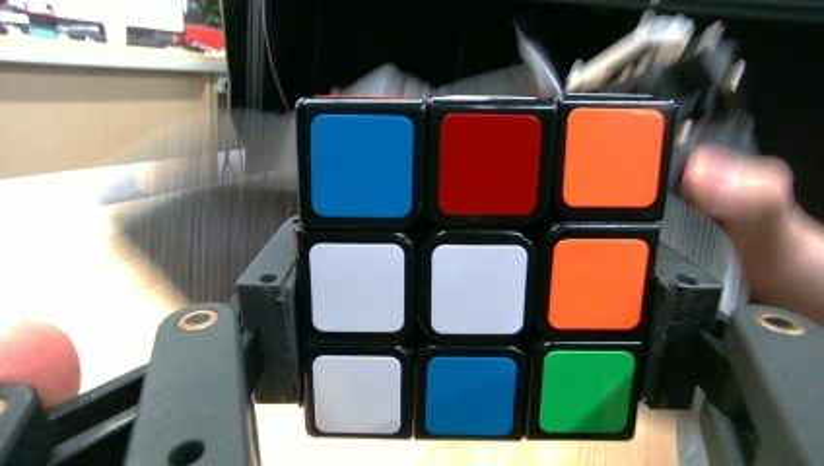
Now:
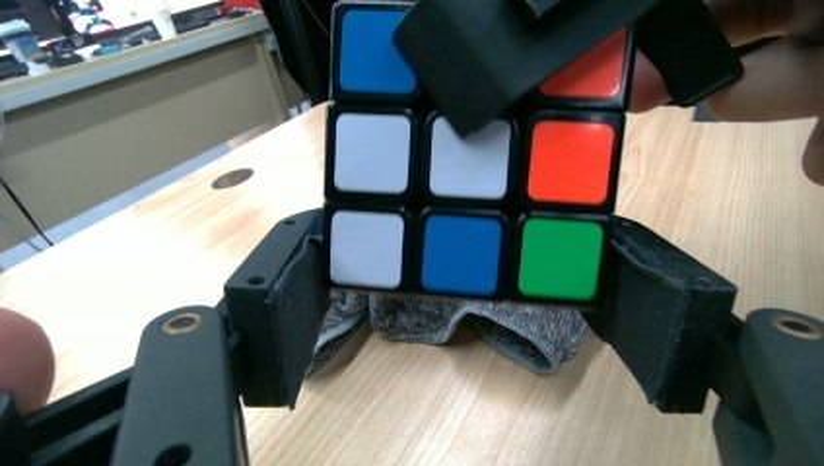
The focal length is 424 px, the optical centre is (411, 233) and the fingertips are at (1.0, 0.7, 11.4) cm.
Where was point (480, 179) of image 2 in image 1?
[492, 312]
